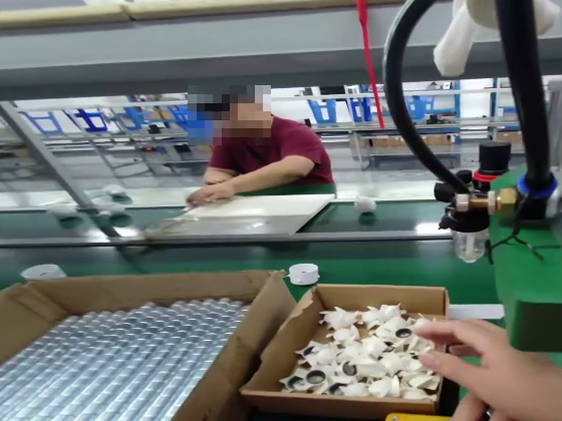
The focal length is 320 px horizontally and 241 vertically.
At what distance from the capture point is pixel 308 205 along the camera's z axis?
3.682 ft

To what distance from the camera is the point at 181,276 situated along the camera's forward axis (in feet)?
1.91

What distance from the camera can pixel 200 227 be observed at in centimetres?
108.3

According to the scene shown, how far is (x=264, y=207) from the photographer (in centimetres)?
120.1

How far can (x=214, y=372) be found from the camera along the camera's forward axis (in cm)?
33.6

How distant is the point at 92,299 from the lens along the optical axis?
66.3 cm

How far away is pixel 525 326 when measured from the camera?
8.3 cm

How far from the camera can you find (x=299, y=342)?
44.5 centimetres

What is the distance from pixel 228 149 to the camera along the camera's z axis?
172.0 cm

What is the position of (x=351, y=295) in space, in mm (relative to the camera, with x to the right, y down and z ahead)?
(99, 177, 493)

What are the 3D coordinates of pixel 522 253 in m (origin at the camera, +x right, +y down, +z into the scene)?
(0.088, 0.021, 0.099)

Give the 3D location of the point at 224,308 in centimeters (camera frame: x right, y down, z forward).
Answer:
(-8.1, 19.6, 53.7)
